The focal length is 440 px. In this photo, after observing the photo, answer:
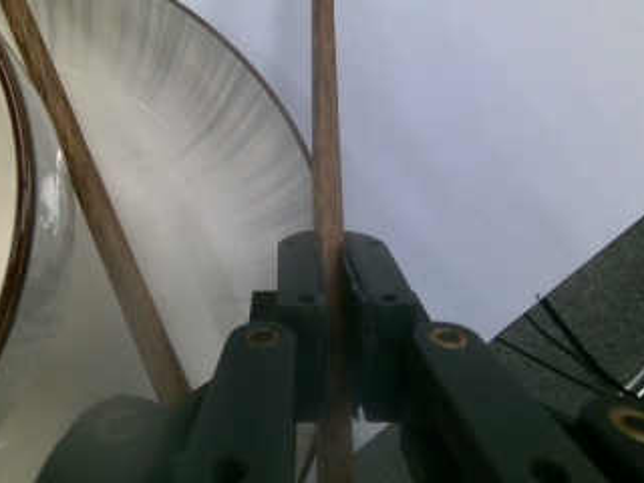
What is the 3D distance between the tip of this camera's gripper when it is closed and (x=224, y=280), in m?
0.030

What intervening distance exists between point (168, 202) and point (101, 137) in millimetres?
27

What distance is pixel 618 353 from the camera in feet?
2.956

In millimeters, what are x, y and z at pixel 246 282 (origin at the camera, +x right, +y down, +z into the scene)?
(-22, 12, 124)

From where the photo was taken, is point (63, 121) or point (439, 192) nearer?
point (63, 121)

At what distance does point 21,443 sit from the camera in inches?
4.12

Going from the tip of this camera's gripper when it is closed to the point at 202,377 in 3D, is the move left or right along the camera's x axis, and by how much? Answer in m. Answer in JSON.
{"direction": "left", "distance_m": 0.029}

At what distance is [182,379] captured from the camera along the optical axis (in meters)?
0.099

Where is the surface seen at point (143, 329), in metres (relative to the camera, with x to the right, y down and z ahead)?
(-0.047, 0.023, 0.113)

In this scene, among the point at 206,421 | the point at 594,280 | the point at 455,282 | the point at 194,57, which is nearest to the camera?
the point at 206,421

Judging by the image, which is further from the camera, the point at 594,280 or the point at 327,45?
the point at 594,280

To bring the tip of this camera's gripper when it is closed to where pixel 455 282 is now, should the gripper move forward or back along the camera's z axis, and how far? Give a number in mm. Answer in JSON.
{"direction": "forward", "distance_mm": 38}

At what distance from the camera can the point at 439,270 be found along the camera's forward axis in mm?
150

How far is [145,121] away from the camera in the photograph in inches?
4.77

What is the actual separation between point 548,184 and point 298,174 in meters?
0.100

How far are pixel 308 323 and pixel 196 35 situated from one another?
8.4 centimetres

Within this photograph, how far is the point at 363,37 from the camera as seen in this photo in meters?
0.155

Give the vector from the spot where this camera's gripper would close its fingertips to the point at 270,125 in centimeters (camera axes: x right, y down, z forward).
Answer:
(-1.4, -3.7, 0.2)

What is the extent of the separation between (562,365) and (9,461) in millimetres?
958

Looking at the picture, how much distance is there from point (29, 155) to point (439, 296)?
12.4cm

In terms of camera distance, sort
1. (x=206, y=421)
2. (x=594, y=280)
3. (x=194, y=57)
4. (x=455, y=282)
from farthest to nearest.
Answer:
(x=594, y=280), (x=455, y=282), (x=194, y=57), (x=206, y=421)

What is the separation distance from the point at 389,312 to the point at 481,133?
0.355 ft

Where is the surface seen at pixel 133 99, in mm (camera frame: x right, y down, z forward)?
(-53, -40, 120)

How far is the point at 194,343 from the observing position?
0.119m

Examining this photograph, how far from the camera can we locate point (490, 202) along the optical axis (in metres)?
0.158

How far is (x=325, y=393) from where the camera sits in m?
0.080

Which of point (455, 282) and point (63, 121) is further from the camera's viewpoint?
point (455, 282)
